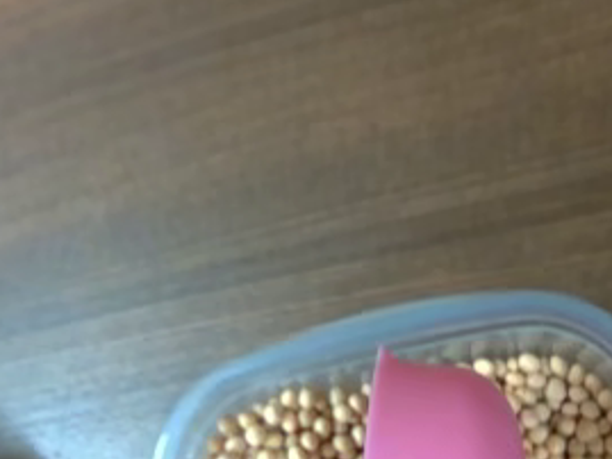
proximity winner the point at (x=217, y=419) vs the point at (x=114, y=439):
point at (x=217, y=419)
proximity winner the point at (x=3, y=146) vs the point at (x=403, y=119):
point at (x=403, y=119)
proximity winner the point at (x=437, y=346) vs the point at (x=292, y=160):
point at (x=437, y=346)
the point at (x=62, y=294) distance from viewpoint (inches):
15
